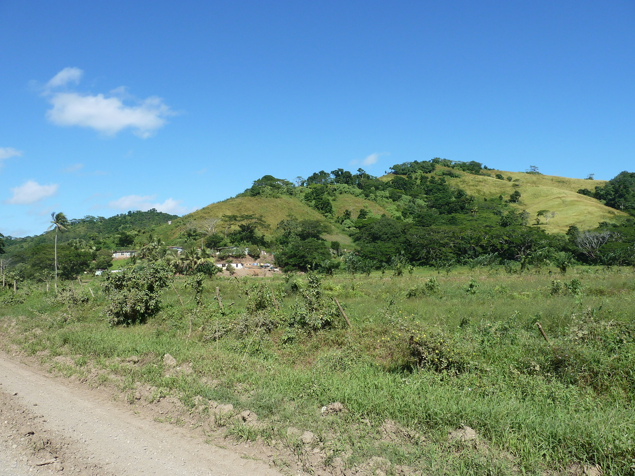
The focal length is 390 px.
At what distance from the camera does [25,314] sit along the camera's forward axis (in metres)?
16.1

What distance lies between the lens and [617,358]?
656cm

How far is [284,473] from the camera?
14.8 feet

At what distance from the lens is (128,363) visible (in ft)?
27.8

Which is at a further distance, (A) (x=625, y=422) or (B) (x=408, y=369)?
(B) (x=408, y=369)

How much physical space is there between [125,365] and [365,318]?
670cm

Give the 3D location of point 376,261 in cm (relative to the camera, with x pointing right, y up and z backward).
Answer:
(805, -314, -5294)

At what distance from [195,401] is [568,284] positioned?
17677 mm

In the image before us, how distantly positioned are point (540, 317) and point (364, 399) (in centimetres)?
715

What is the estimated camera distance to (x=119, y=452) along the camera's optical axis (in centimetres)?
496

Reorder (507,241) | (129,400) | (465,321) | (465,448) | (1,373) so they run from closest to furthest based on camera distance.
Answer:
(465,448), (129,400), (1,373), (465,321), (507,241)

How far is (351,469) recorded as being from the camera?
4438mm

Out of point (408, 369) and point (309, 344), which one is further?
point (309, 344)

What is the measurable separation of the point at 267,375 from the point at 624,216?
91820 mm

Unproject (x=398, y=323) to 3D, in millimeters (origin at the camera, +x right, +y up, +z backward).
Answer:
(1705, -1806, -8195)

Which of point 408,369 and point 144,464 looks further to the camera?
point 408,369

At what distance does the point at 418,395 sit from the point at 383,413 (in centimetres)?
78

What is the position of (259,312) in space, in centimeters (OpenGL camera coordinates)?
(-183, -234, -1214)

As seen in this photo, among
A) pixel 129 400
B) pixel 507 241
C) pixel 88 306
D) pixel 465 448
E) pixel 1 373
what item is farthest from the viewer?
pixel 507 241

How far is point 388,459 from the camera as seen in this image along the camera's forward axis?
4.49 meters

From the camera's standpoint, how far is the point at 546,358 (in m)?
6.91

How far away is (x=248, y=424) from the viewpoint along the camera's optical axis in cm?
550

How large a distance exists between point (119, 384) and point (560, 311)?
11524 mm
